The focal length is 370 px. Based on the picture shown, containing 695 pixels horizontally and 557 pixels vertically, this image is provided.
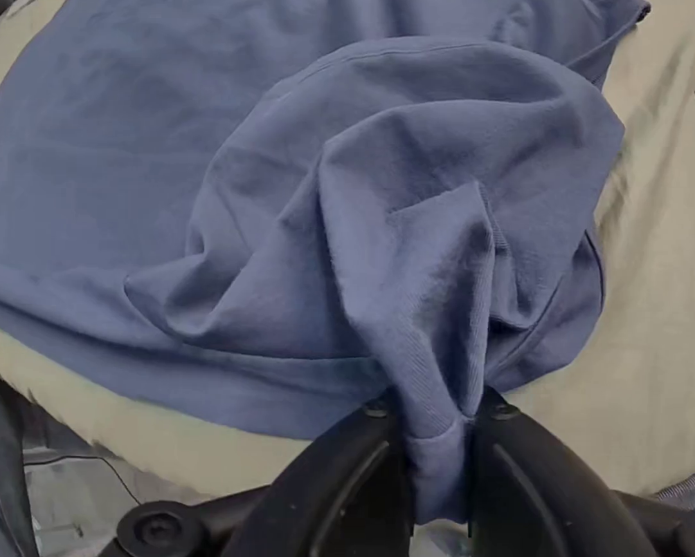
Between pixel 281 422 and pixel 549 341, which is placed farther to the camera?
pixel 281 422

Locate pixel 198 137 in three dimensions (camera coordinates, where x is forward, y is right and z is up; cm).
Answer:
(17.5, -8.1, 6.9)

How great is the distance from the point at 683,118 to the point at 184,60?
29.8cm

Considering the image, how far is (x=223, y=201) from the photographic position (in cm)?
14.4

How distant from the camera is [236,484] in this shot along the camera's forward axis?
0.441ft

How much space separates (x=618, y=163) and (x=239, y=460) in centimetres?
20.2

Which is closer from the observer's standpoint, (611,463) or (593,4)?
(611,463)

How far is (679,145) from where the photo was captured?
115mm

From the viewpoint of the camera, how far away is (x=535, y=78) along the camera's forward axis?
0.108 metres

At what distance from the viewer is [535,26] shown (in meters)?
0.144

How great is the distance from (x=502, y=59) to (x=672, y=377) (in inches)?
5.61

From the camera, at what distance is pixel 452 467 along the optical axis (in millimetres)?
87

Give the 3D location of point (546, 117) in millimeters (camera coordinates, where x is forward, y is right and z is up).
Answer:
(102, 66, 55)

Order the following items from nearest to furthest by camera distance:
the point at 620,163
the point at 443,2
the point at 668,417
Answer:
the point at 668,417
the point at 620,163
the point at 443,2

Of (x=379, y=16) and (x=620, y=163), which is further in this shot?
(x=379, y=16)

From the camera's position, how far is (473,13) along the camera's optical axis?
159mm

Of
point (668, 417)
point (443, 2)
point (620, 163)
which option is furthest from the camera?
point (443, 2)

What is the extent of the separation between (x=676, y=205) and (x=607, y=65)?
0.085 metres

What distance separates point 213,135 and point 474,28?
5.87 inches

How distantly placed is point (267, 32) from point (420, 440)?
22.3 centimetres

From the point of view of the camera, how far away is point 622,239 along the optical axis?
11.5 centimetres

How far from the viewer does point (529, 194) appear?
0.358ft

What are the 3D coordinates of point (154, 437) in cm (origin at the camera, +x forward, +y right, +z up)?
(14.7, -9.1, -7.2)
